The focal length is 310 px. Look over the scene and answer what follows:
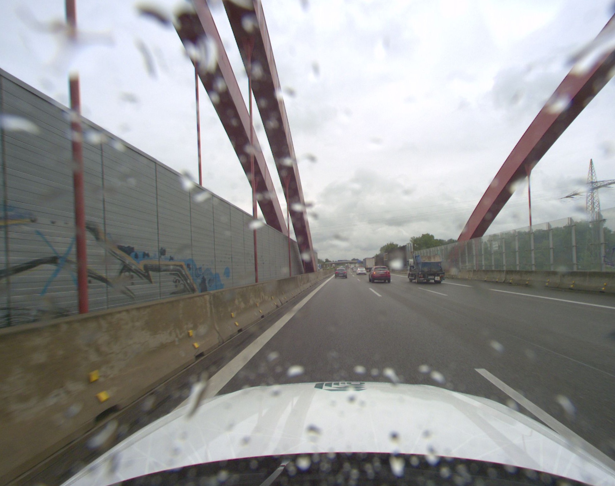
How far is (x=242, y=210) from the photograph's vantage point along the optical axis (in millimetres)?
17124

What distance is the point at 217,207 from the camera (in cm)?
1379

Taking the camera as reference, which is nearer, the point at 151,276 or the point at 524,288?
the point at 151,276

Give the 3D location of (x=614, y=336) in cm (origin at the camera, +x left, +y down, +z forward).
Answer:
(-642, 191, 575)

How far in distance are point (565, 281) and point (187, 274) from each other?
1942 centimetres

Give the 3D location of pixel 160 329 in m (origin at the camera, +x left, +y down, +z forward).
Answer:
(2.01, 1.20, 4.40)

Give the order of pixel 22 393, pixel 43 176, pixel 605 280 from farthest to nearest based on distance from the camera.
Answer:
pixel 605 280 > pixel 43 176 > pixel 22 393

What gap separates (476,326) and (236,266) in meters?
11.4

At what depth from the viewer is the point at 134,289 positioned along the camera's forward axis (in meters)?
8.08

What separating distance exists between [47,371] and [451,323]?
770 cm

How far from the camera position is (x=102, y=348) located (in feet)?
11.0

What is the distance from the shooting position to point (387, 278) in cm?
2699

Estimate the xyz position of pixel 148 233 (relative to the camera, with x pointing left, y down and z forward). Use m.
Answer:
(4.27, -0.23, 8.82)

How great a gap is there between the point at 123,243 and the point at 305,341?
502 cm

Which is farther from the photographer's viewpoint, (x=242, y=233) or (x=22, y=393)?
(x=242, y=233)

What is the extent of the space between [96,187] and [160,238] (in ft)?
7.91

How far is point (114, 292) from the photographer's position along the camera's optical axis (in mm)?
7329

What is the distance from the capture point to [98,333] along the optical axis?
3.38 metres

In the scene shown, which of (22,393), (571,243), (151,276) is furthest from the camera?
(571,243)

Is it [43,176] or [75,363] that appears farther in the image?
[43,176]

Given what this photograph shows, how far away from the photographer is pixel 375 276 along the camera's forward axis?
27.3 meters

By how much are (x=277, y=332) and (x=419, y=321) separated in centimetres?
384

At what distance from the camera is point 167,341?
15.0 feet
